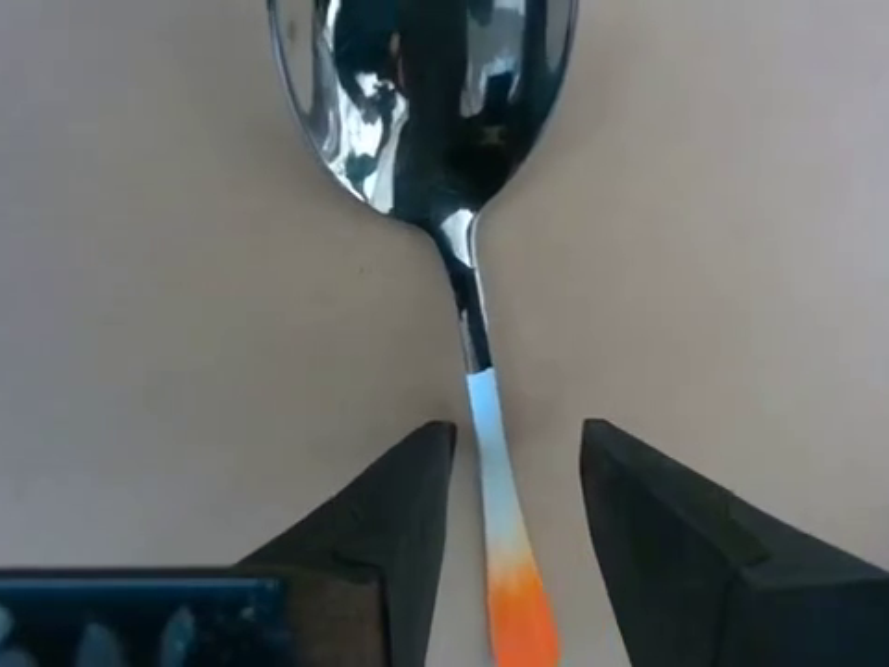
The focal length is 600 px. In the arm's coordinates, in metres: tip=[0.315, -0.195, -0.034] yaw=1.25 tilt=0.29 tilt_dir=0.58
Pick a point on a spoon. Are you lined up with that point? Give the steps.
Spoon: pixel (417, 112)
Spot straight below the gripper: (500, 414)
Offset right in the picture ~ -0.014 m
Offset up in the picture ~ 0.057 m
Picture right, in the arm's axes = (cos(yaw), sin(yaw)) = (cos(1.25), sin(1.25)) = (0.315, 0.949)
Picture up, in the arm's axes = (-sin(yaw), cos(yaw)) = (-0.949, 0.315)
Move = offset right * picture right + offset up * picture up = -0.014 * (0.315, 0.949) + 0.057 * (-0.949, 0.315) = (-0.059, 0.005) m
Goal = tip + move = (0.315, -0.195) + (-0.059, 0.005) = (0.256, -0.190) m
Distance to move = sqrt((-0.059)**2 + 0.005**2) = 0.059 m
Lined up (within 0.02 m)? 0.059 >= 0.02, so no
